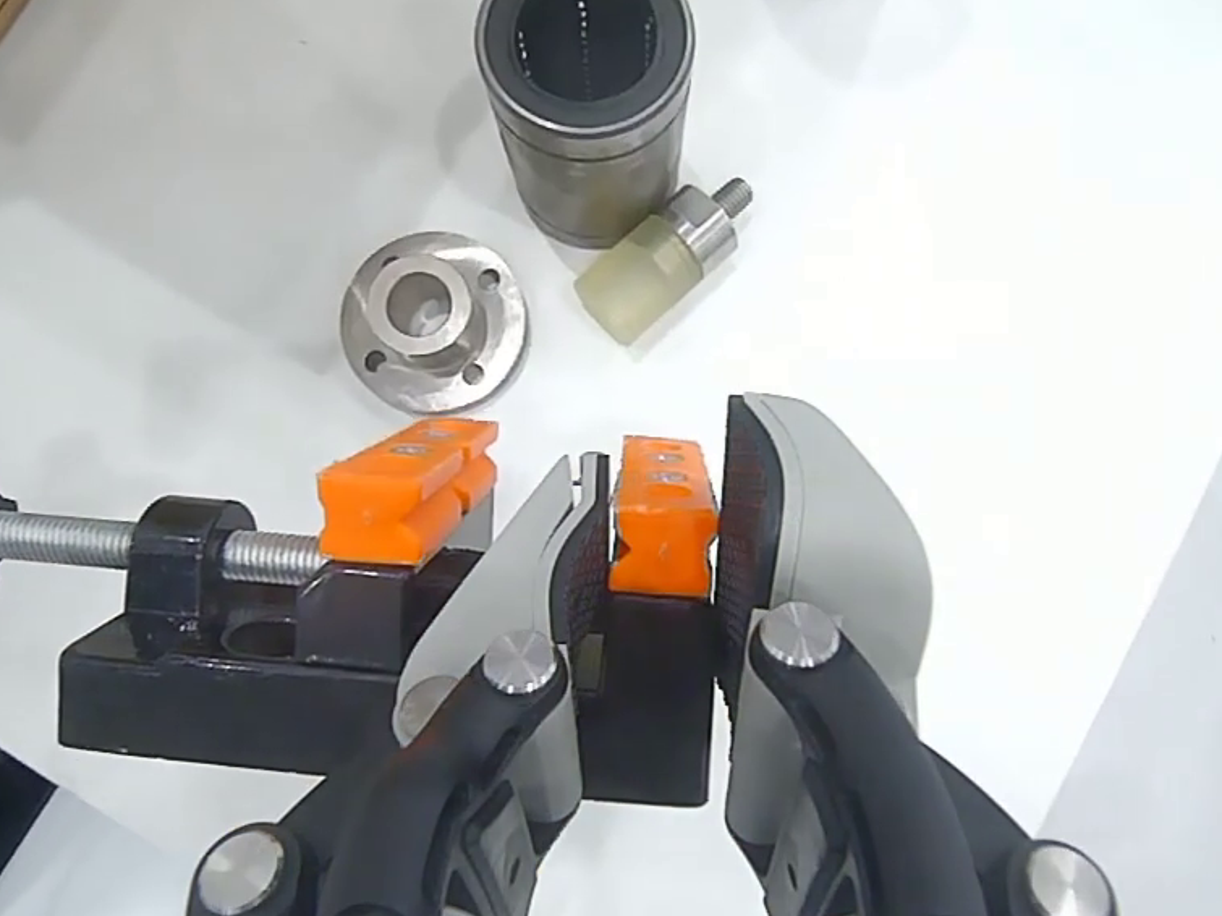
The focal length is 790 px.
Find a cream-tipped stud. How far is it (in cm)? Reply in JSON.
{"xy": [659, 261], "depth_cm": 23.1}
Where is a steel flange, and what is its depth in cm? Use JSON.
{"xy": [436, 339], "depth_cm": 22.2}
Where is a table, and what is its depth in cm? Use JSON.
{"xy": [1094, 201], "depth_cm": 26.3}
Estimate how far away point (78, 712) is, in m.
0.113
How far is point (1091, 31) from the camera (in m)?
0.270
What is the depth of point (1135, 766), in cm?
82.8
